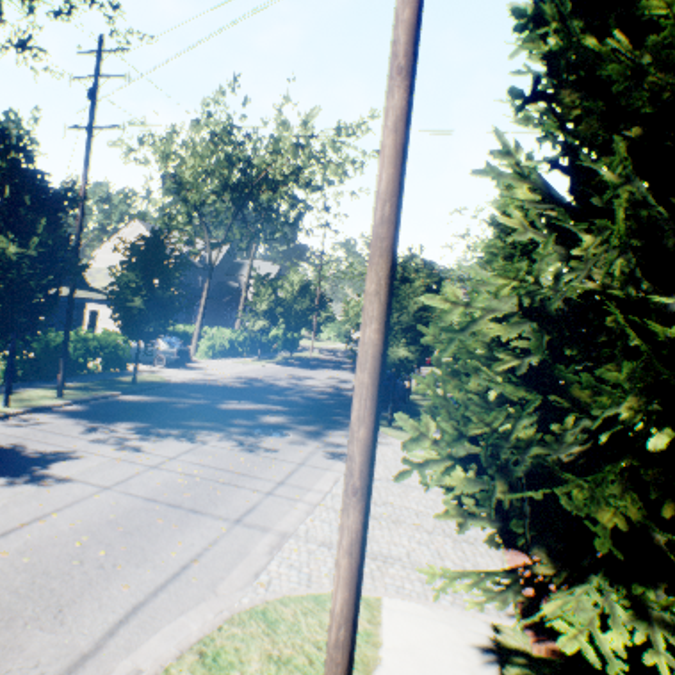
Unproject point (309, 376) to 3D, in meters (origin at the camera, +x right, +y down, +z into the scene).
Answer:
(-1.98, 2.27, 34.59)

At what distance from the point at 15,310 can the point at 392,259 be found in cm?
1366

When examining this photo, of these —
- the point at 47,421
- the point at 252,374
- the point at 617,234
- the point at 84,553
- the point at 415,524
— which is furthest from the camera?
the point at 252,374

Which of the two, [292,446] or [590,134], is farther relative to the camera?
[292,446]

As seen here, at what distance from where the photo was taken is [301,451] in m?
15.7

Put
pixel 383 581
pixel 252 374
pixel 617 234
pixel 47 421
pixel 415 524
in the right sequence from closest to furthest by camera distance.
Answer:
pixel 617 234, pixel 383 581, pixel 415 524, pixel 47 421, pixel 252 374

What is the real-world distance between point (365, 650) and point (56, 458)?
8.18 meters

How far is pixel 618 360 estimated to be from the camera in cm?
520

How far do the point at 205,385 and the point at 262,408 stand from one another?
4.95 metres

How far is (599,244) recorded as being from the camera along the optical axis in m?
5.16

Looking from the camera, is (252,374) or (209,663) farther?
(252,374)

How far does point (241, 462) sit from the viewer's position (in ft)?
45.1

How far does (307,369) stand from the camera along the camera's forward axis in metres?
39.1

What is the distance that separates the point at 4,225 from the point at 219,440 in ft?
27.4

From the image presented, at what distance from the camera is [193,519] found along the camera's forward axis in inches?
383

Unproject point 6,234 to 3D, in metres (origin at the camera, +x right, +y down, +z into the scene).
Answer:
(-9.05, -2.80, 14.12)

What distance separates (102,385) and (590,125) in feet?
64.6

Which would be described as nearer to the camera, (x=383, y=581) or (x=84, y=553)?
(x=84, y=553)

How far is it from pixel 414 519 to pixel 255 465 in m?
4.00

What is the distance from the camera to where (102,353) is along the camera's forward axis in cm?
2561

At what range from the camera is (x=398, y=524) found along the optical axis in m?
11.0

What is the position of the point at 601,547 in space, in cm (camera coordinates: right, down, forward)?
(176, 143, 442)

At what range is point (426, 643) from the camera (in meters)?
7.10
